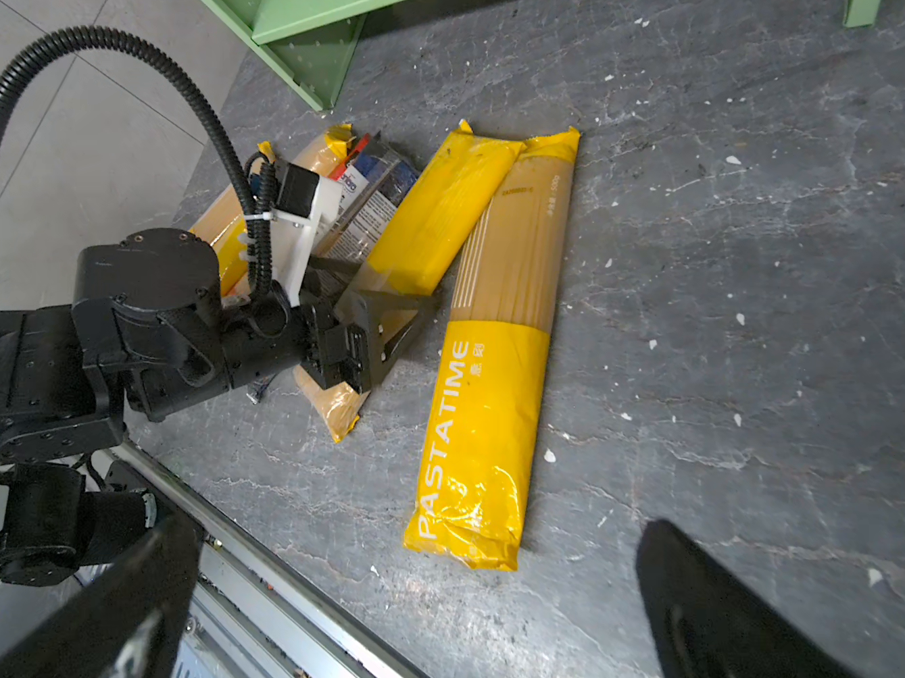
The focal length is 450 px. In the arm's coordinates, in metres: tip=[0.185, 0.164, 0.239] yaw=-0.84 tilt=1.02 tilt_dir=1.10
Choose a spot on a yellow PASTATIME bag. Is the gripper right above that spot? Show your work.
Yellow PASTATIME bag: at (476, 468)
Where the gripper would land: (608, 520)
Gap right in the image: about -0.072 m
Gap up in the image: about 0.029 m
Image right, in the arm's axes = (cos(yaw), sin(yaw)) = (cos(-0.84), sin(-0.84)) = (0.667, -0.745)
Image up, in the arm's axes = (-sin(yaw), cos(yaw)) = (0.745, 0.667)
Move = gap right * image right + gap up * image up = -0.072 * (0.667, -0.745) + 0.029 * (0.745, 0.667) = (-0.026, 0.073) m
New position = tip + move = (0.185, 0.164) + (-0.026, 0.073) = (0.159, 0.237) m
Distance to move = sqrt((-0.026)^2 + 0.073^2) = 0.077 m
Lined up (within 0.02 m)? 0.077 >= 0.02, so no
